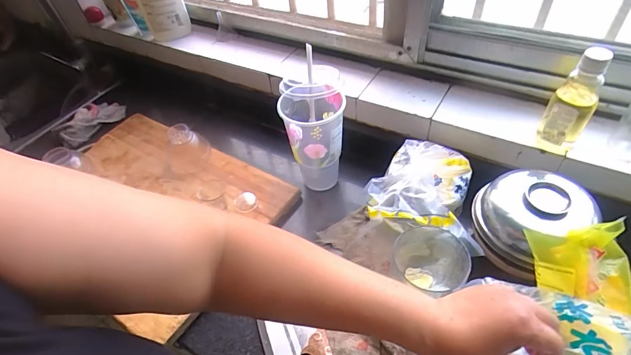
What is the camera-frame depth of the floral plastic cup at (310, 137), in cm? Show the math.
Edges: (296, 85), (333, 187)
Actual span across the view ~ 18.7 cm
Span in the image = sqrt((333 - 296)**2 + (187 - 85)**2) = 109 px
Focal length ~ 370 px
Distance = focal length * actual span / span in the image = 370 * 18.7 / 109 = 63.5 cm
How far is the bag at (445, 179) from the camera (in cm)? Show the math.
Edges: (395, 153), (467, 192)
Actual span across the view ~ 12.3 cm
Span in the image = sqrt((467 - 395)**2 + (192 - 153)**2) = 82 px
Distance = focal length * actual span / span in the image = 370 * 12.3 / 82 = 55.5 cm
